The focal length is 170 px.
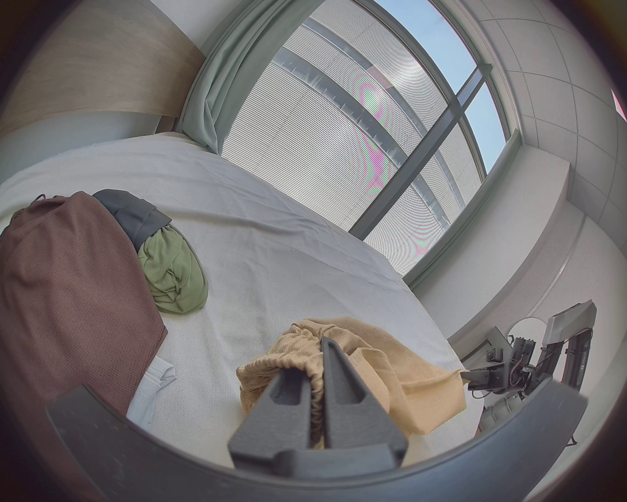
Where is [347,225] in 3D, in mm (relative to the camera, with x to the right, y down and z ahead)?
(313, -239, 1512)

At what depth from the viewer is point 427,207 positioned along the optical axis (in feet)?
4.81

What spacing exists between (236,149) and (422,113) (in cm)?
151.9

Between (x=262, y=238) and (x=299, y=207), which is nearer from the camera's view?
(x=262, y=238)

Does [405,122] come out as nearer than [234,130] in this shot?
No

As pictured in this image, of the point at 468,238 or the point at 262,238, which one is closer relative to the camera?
the point at 262,238

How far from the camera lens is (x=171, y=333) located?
0.16 metres

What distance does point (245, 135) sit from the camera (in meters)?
0.89

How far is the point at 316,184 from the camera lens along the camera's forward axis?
1.22 meters

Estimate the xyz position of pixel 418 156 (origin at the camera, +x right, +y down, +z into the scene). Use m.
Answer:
(0.901, -0.814, 1.190)

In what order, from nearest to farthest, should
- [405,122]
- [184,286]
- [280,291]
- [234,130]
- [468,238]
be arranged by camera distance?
[184,286]
[280,291]
[234,130]
[405,122]
[468,238]

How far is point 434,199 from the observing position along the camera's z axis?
1.43 meters

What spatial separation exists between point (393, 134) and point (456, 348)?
2.50 metres

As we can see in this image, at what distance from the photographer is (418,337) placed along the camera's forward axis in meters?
0.59

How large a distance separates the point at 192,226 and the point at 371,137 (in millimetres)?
1322

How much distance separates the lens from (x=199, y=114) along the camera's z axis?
2.041 ft

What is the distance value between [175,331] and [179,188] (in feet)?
1.28

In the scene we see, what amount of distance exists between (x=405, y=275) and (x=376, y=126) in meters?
1.61

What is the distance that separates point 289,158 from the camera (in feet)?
3.46

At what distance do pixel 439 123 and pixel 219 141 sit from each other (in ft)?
5.83

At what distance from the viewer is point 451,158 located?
121.9 centimetres

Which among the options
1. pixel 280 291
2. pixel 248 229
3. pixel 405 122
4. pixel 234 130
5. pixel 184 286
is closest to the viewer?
pixel 184 286

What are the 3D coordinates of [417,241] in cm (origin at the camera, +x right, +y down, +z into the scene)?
(115.3, -11.3, 168.8)
